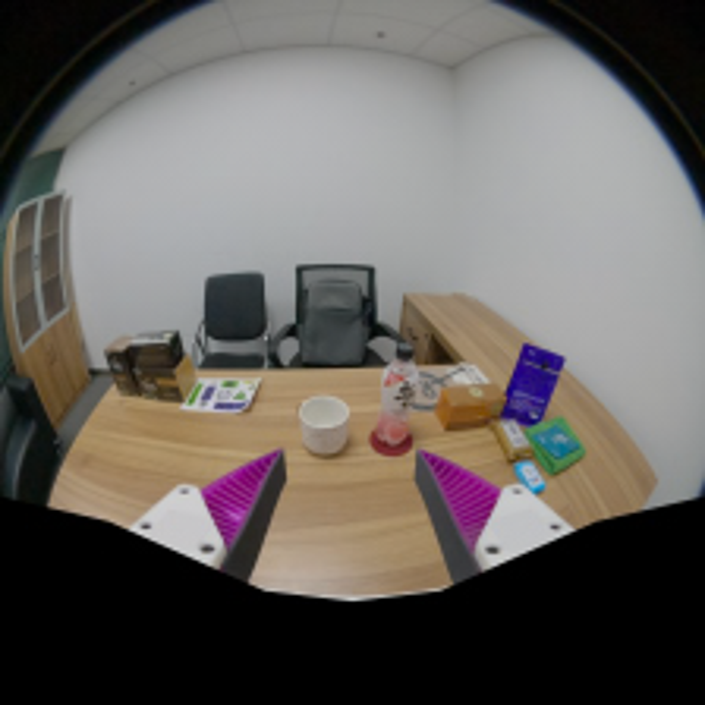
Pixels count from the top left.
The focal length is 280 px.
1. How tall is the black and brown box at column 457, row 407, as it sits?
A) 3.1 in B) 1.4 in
A
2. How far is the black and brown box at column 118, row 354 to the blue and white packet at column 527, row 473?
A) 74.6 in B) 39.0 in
B
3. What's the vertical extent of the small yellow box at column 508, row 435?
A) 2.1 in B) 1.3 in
B
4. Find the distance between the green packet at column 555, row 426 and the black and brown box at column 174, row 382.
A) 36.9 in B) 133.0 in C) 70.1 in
A
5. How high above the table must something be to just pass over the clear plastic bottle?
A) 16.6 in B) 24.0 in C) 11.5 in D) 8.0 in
D
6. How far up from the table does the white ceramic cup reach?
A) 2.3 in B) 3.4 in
B
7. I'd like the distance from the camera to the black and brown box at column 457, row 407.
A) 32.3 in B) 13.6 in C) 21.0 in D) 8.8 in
C
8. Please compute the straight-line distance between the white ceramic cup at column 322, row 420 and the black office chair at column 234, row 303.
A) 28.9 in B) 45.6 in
B
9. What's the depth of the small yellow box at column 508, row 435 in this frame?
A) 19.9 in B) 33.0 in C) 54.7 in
A
